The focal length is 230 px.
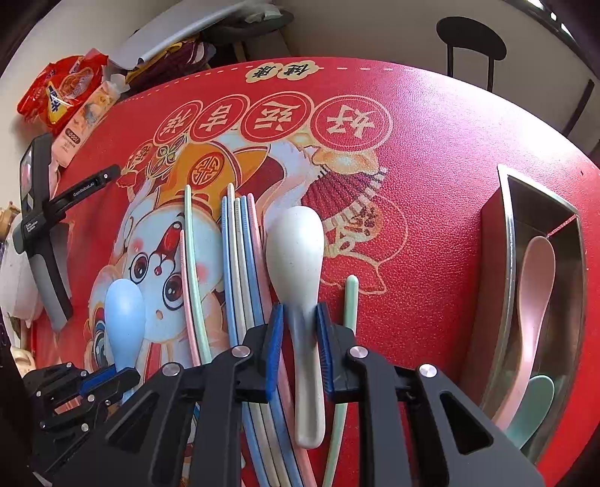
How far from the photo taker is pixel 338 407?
0.353ft

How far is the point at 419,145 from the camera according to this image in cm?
15.7

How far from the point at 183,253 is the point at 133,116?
36.7 centimetres

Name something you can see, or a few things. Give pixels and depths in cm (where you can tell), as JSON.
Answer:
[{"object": "metal tray", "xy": [506, 262]}, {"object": "white spoon", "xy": [294, 247], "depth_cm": 12.8}, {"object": "pink spoon", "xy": [534, 285]}, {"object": "tabletop", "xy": [431, 209], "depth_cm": 13.9}, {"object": "green spoon", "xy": [533, 408]}]

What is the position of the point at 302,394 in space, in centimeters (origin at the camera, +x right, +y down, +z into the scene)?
(0.2, 8.0, 11.0)

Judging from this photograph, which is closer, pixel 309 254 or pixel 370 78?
pixel 309 254

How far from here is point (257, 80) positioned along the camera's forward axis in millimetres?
234

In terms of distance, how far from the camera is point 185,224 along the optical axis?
0.173 meters

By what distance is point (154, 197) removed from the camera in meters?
0.197

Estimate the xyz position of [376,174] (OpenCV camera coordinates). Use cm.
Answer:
(5.7, -5.5, 15.6)

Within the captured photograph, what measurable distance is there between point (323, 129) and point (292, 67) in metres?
0.145

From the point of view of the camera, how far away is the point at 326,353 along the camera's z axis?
0.083m

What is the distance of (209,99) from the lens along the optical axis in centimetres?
24.2

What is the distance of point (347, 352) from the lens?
80mm

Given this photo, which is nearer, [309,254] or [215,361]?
[215,361]

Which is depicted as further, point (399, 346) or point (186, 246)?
point (186, 246)

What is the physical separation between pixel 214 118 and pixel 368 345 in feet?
0.873

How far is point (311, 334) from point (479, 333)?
100mm
